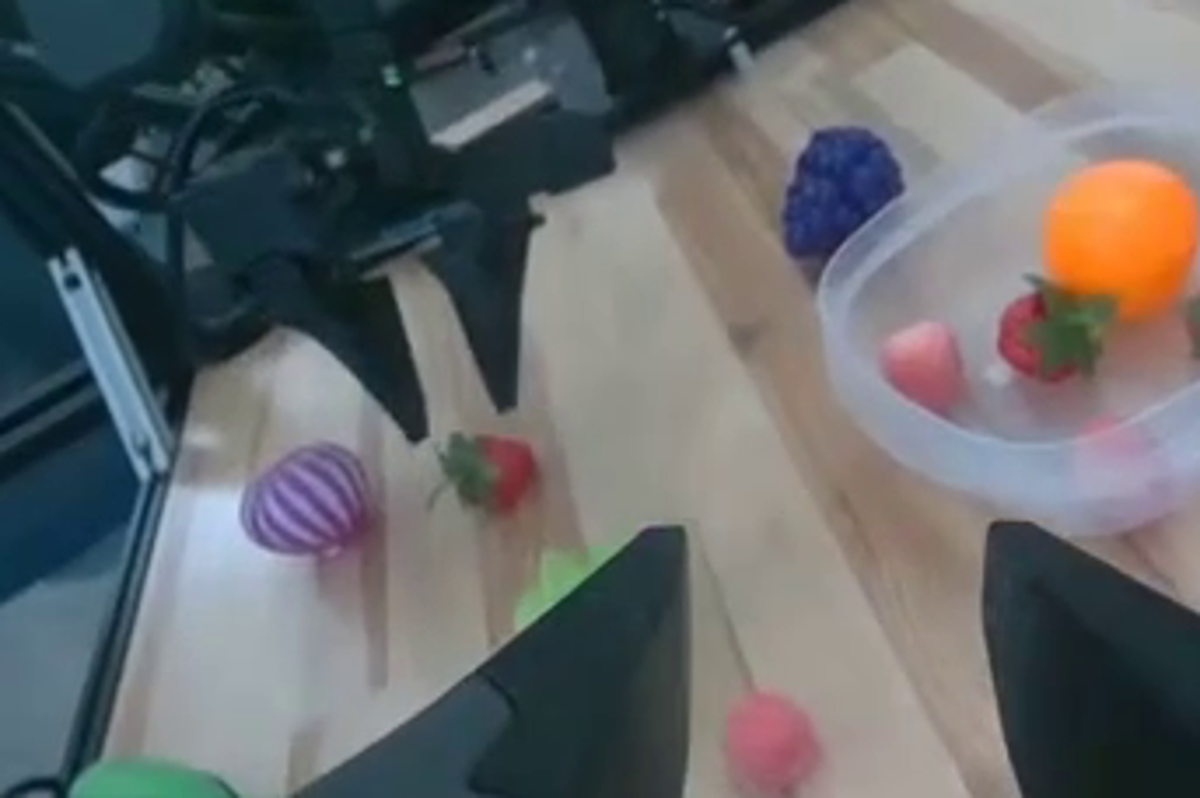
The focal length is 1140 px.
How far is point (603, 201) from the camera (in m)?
0.675
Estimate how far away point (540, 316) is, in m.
0.604
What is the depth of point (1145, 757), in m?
0.072
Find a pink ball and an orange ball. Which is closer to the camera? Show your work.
Pink ball: at (771, 743), depth ≈ 32.1 cm
Orange ball: at (1121, 236), depth ≈ 38.1 cm
Comparison: 32.1 < 38.1
Answer: pink ball
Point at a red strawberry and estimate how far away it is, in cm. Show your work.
Position in the image: (491, 467)
Endpoints: (446, 474), (537, 474)
Size in pixels = 537 - 446 = 91 px
Physical size ≈ 3.8 cm
Depth = focal length · physical size / size in pixels = 1140 · 3.8 / 91 = 47.6 cm
